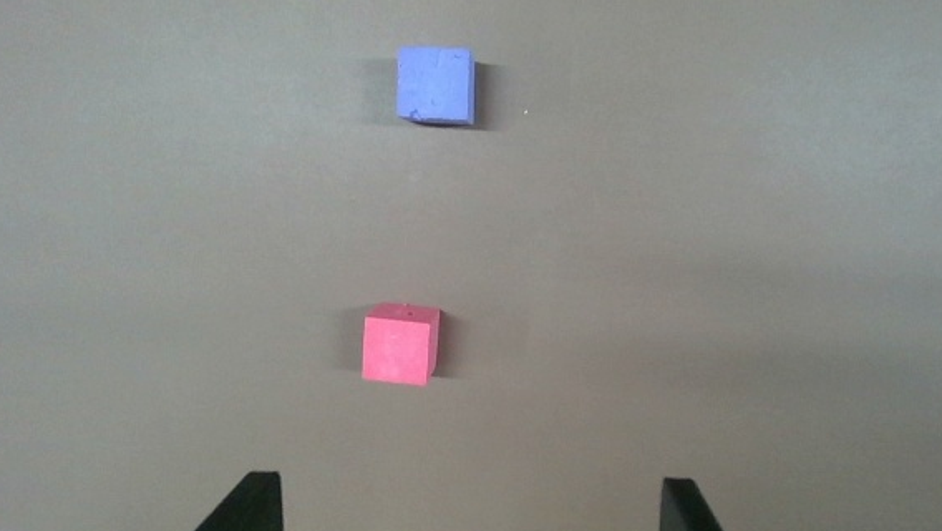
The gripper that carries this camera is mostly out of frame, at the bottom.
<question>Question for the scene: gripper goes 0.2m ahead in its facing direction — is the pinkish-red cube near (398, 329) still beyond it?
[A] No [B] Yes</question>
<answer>[B] Yes</answer>
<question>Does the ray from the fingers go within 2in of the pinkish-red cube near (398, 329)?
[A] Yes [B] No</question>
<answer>[B] No</answer>
